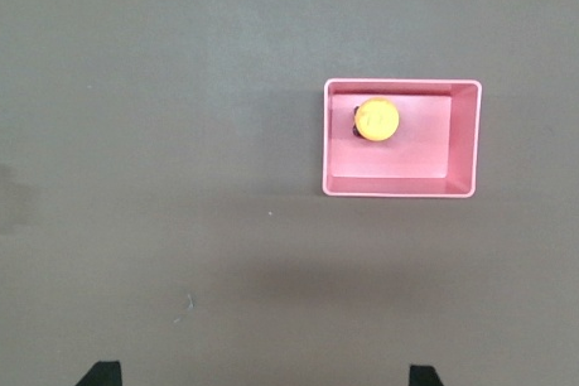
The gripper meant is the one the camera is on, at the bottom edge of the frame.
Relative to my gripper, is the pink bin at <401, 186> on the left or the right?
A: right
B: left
A
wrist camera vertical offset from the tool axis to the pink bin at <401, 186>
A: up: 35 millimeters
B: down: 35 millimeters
A
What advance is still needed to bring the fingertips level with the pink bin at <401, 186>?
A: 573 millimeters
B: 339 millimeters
B
